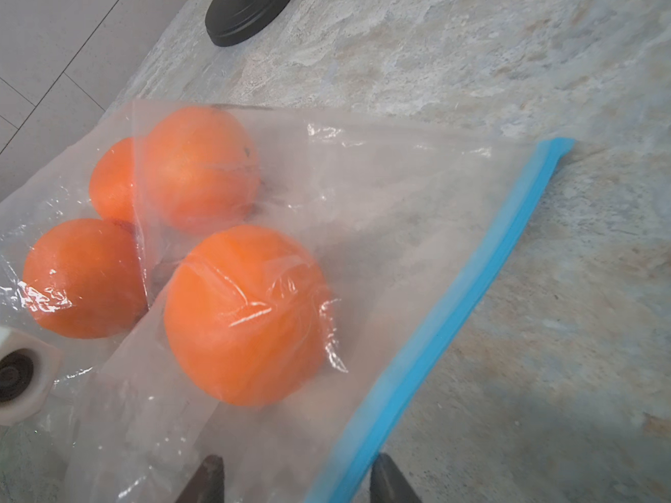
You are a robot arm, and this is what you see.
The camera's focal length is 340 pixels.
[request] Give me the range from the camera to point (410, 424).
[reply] Depth: 6.2 inches.
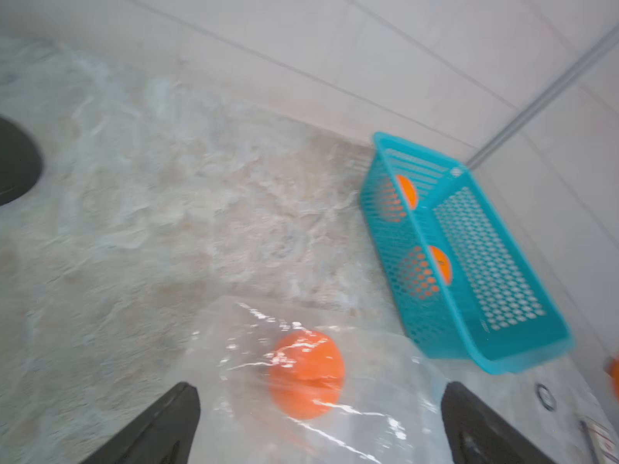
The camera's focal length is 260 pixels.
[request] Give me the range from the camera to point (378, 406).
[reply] Depth: 11.2 inches.
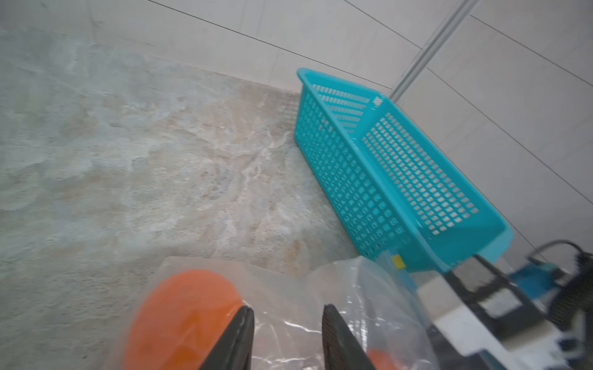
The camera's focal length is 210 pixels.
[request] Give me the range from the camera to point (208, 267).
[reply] Depth: 8.2 inches.
